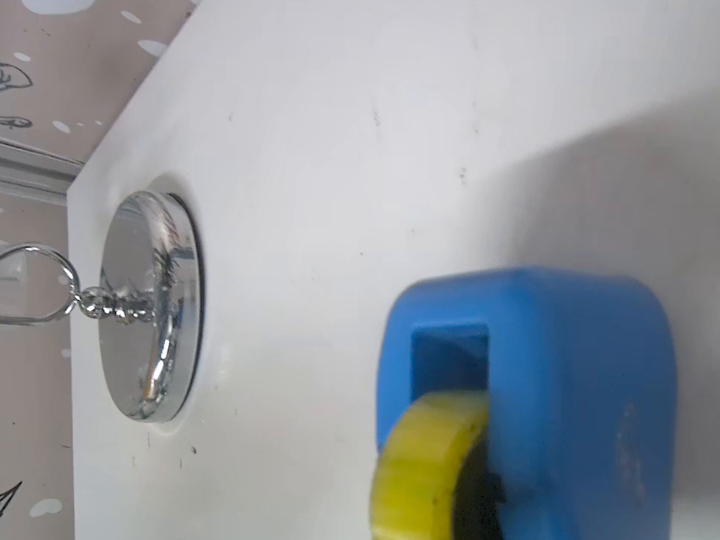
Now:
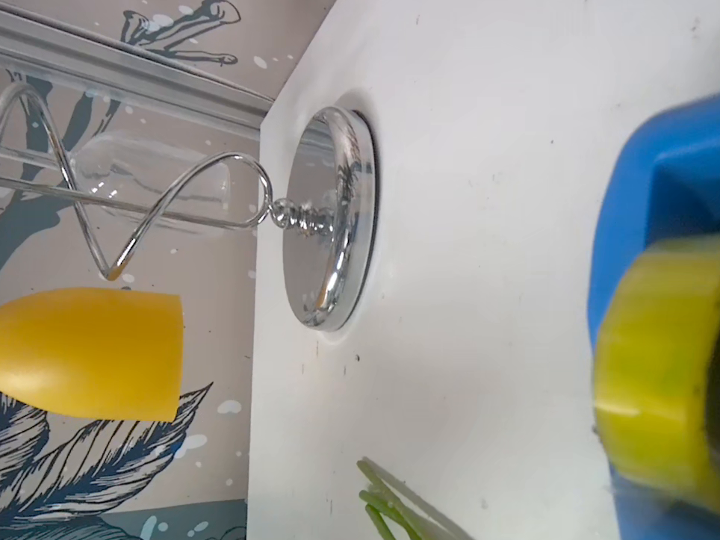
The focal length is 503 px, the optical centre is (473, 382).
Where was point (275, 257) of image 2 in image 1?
[92, 343]
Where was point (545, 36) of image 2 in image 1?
[347, 157]
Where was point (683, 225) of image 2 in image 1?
[450, 369]
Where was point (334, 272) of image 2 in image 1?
[160, 361]
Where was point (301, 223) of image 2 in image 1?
[117, 312]
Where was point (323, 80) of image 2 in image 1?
[136, 156]
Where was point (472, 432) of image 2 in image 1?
[314, 524]
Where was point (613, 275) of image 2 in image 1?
[389, 423]
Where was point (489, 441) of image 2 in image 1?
[331, 533]
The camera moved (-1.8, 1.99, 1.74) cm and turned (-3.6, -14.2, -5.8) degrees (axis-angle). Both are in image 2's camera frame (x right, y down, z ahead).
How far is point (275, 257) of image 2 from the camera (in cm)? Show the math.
In image 1: (92, 343)
Lens distortion: small, but non-square pixels can throw off triangulation
Depth ~ 52.1 cm
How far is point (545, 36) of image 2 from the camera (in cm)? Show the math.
In image 1: (347, 157)
Lens distortion: small, but non-square pixels can throw off triangulation
Depth ~ 19.2 cm
